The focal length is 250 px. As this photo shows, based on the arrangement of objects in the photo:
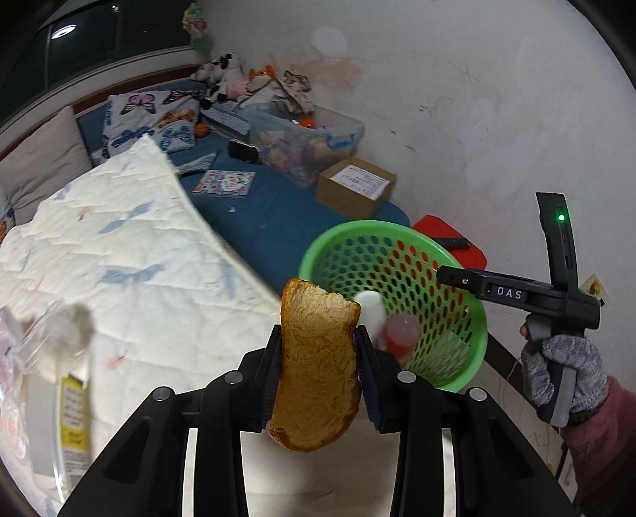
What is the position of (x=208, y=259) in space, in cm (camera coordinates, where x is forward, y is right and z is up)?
(22.9, -10.9, 1.2)

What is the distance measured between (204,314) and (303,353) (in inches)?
4.93

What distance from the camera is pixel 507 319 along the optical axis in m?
0.78

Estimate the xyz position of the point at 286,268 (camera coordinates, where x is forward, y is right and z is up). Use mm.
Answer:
(636, -81, 6)

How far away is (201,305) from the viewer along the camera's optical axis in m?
0.20

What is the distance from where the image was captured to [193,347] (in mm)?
173

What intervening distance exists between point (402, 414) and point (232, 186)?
0.90m

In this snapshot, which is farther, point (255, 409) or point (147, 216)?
point (147, 216)

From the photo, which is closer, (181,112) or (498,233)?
(498,233)

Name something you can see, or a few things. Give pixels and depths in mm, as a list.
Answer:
- white quilted bed cover (119, 254): 211 mm
- upright brown bread slice (318, 370): 101 mm

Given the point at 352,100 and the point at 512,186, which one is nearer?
the point at 512,186

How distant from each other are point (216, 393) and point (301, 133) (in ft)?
2.72

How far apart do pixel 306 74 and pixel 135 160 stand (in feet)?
3.13

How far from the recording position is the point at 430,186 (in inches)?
31.50

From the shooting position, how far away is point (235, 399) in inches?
2.65

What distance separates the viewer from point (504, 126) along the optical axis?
0.49m

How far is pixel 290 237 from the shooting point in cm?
70.9

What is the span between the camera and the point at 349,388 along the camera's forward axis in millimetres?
97
